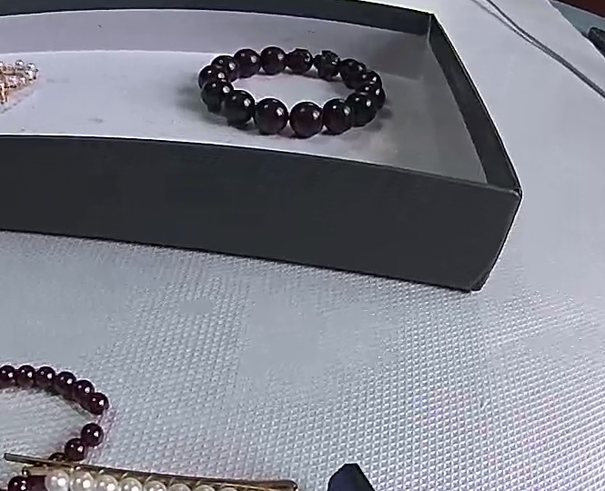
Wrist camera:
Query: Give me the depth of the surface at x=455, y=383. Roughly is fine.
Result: 15 cm
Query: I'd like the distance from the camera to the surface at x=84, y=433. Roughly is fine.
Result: 12 cm
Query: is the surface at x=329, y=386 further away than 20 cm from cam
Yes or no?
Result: no
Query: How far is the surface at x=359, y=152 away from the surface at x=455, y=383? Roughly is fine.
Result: 11 cm
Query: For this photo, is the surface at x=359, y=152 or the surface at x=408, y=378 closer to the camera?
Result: the surface at x=408, y=378
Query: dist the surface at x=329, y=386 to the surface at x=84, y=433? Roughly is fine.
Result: 7 cm
